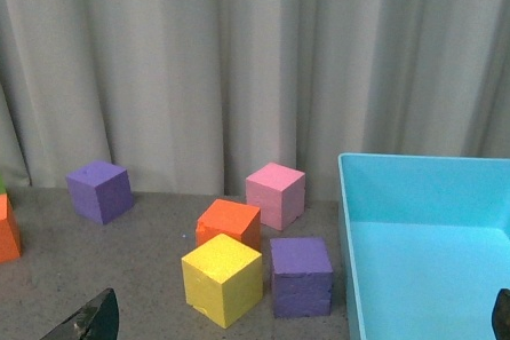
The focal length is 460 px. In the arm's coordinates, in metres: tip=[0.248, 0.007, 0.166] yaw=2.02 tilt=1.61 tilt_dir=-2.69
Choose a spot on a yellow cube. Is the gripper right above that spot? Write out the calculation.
Yellow cube: at (221, 273)
Going straight down, the gripper lands: below the image
Gap right in the image ≈ -0.052 m
Gap up in the image ≈ 0.283 m
Image right, in the arm's axes = (cos(yaw), sin(yaw)) = (cos(2.02), sin(2.02)) = (-0.434, 0.901)
Image up, in the arm's axes = (-sin(yaw), cos(yaw)) = (-0.901, -0.434)
Move = gap right × image right + gap up × image up = -0.052 × (-0.434, 0.901) + 0.283 × (-0.901, -0.434) = (-0.232, -0.170) m
Target = tip + move = (0.248, 0.007) + (-0.232, -0.170) = (0.016, -0.163) m
Distance to move = √((-0.232)² + (-0.170)²) = 0.288 m
Lined up (within 0.02 m)? 0.288 ≥ 0.02, so no
